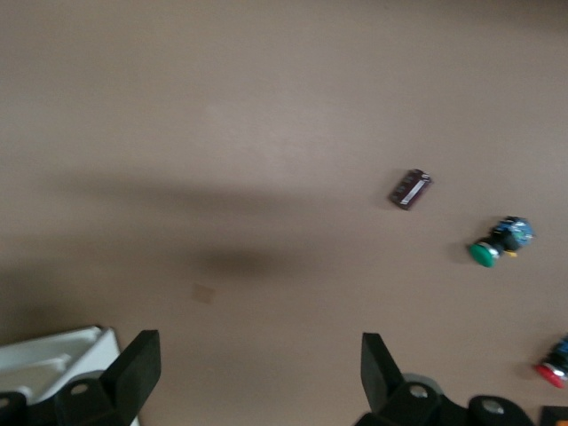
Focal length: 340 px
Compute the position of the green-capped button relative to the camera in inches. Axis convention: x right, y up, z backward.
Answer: (11.5, -1.6, -18.5)
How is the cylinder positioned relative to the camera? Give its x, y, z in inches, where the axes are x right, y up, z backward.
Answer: (6.4, 1.3, -17.7)
